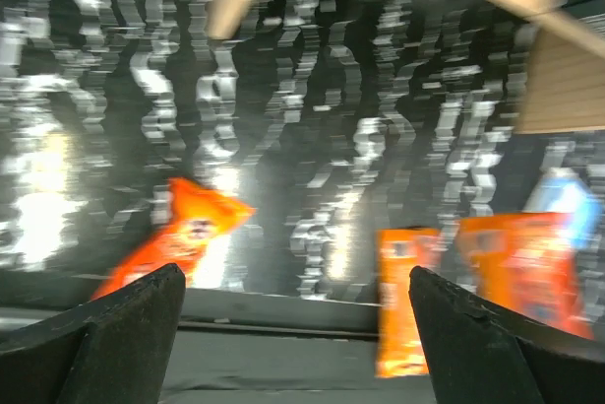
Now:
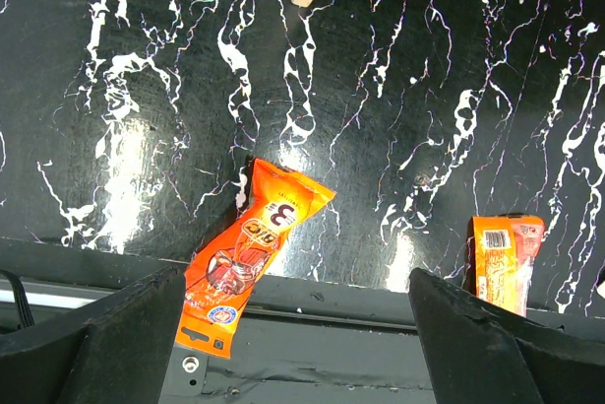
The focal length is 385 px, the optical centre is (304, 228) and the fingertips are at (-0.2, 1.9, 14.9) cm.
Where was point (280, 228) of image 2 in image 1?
[201, 243]
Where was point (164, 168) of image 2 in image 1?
[88, 185]
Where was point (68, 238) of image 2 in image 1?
out of view
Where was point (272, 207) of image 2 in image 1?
[192, 223]
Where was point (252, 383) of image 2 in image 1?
[178, 394]
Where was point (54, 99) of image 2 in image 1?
out of view
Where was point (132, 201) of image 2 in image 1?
[52, 218]
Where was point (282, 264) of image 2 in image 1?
[204, 277]
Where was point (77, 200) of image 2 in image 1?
out of view
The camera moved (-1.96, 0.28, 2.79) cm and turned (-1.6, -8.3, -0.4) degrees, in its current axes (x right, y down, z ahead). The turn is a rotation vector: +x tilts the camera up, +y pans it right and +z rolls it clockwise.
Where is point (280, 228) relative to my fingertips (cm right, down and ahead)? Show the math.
In image 1: (201, 243)
Lens distortion: small
Corrected for the turn = (201, 243) rotated by (1.6, 8.3, 0.4) degrees = (259, 231)
Parallax in x = 259 - 280 = -21 px
Pixels from centre = 259 - 304 = -45 px
Depth = (focal length * move right - pixels from centre * move ahead) / parallax = (385 * (-1.96) - (-45) * 2.79) / (-21) = (-754.6 - (-125.55)) / (-21) = -629.05 / (-21) = 30.0 cm
Right of the camera = (x - centre x) * depth / focal length = (280 - 304) * 30.0 / 385 = -1.9 cm
Down from the camera = (y - centre y) * depth / focal length = (228 - 228) * 30.0 / 385 = 0.0 cm
From the fingertips = (right, down, depth) - fingertips = (-1.9, 0.0, 30.0) - (-0.2, 1.9, 14.9) = (-1.7, -1.9, 15.1) cm
Between the fingers? no
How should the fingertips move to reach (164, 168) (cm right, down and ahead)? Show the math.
In image 1: (88, 185)
Lens distortion: small
Corrected for the turn = (88, 185) rotated by (1.6, 8.3, 0.4) degrees = (156, 176)
Parallax in x = 156 - 164 = -8 px, too small to triangulate
Estimated depth ≈ 31.1 cm
Right of the camera = (x - centre x) * depth / focal length = (164 - 304) * 31.1 / 385 = -11.3 cm
Down from the camera = (y - centre y) * depth / focal length = (168 - 228) * 31.1 / 385 = -4.8 cm
From the fingertips = (right, down, depth) - fingertips = (-11.3, -4.8, 31.1) - (-0.2, 1.9, 14.9) = (-11.1, -6.7, 16.2) cm
Between the fingers? no
